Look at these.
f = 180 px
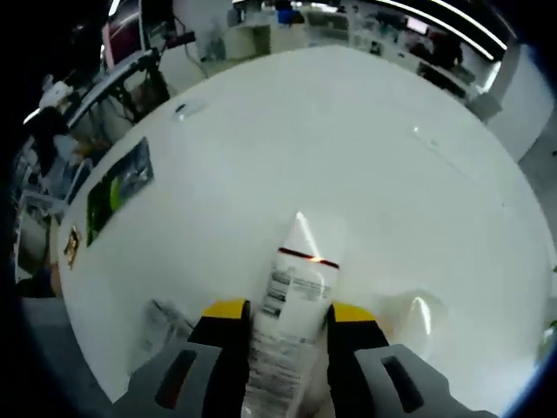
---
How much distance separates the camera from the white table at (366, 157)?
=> The depth is 7.3 in.
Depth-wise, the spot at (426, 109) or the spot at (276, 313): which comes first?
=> That's the spot at (276, 313).
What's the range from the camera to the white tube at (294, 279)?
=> About 3.8 in from the camera.
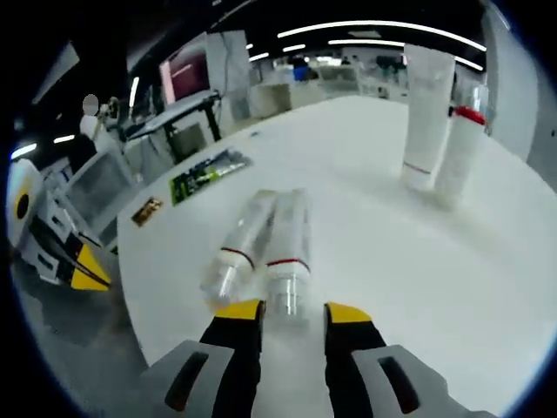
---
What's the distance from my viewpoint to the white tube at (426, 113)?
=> The camera is 5.1 in from the white tube at (426, 113).
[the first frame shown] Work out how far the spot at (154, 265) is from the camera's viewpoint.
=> Looks like 5.1 in.
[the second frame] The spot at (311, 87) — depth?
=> 80.3 in.
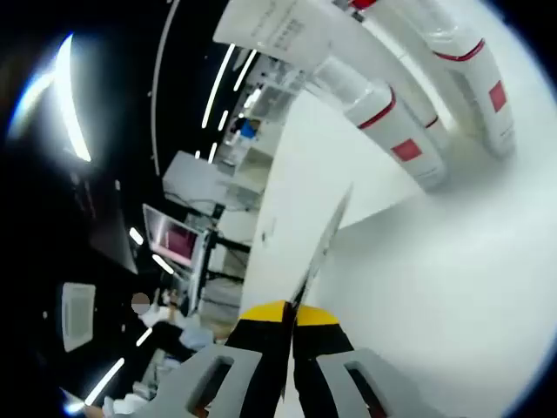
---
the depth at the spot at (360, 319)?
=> 5.1 in or so.
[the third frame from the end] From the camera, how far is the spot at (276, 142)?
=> I'd say 7.5 in.
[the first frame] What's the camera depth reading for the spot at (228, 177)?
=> About 6.7 in from the camera.
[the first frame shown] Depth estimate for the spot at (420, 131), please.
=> 8.9 in, roughly.
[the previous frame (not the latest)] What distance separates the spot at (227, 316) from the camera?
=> 3.1 in from the camera.
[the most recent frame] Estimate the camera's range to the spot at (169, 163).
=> Roughly 142.8 in.
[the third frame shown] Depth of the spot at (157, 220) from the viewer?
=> The spot at (157, 220) sits about 20.1 in away.
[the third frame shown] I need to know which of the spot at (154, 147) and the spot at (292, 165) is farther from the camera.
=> The spot at (154, 147).
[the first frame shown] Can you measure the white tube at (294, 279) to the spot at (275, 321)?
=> Straight line: 1.1 in.
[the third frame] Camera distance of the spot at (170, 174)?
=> 140.2 in, roughly.
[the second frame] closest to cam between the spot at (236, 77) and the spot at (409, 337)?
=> The spot at (409, 337), by the look of it.
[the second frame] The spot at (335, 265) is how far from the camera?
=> Looks like 5.9 in.
